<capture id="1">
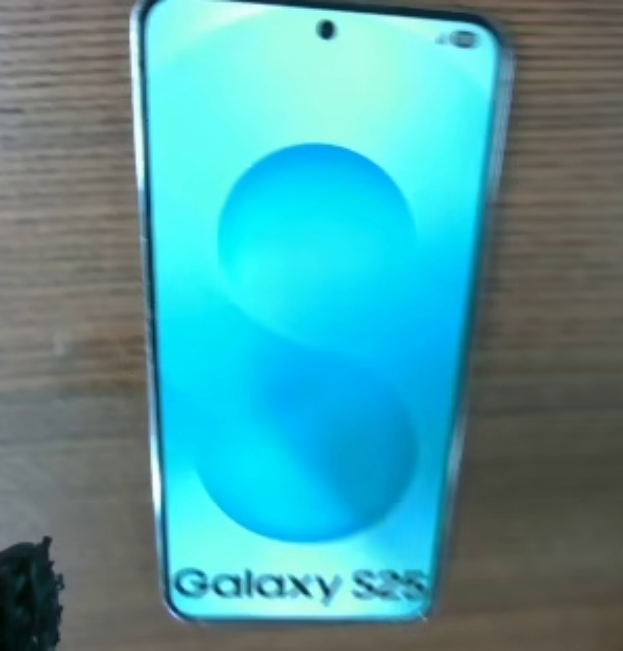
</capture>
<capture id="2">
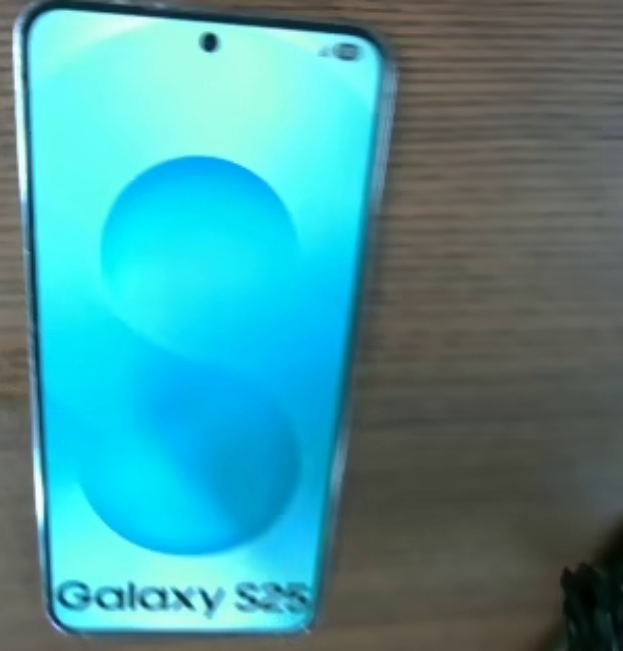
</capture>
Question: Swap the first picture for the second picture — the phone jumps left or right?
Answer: left

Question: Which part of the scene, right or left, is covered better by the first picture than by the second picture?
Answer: left

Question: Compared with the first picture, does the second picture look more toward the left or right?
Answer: right

